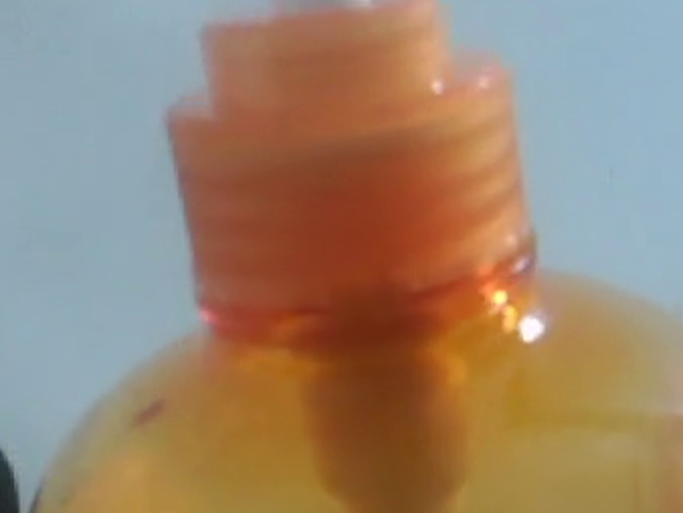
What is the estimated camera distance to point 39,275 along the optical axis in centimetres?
40.8

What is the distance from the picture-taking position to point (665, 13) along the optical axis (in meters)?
0.478

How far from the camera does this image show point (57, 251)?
16.07 inches

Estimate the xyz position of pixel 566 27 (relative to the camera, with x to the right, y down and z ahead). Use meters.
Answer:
(0.105, -0.107, 0.462)

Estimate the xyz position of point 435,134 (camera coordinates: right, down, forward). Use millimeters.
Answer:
(42, -54, 442)

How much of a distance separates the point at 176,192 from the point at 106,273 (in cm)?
4.4

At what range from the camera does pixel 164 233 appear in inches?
16.74

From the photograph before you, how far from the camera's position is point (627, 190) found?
1.660 ft

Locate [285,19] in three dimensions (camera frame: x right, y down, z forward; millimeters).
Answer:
(-22, -97, 413)

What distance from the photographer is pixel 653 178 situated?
0.510 meters

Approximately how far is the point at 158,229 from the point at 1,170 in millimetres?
65

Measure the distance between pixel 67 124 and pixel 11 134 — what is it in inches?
0.80

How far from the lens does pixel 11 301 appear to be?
40.7 centimetres

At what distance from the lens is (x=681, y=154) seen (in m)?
0.511

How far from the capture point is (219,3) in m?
0.402

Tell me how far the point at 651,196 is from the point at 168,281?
253mm

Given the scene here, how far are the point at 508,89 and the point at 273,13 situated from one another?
116mm
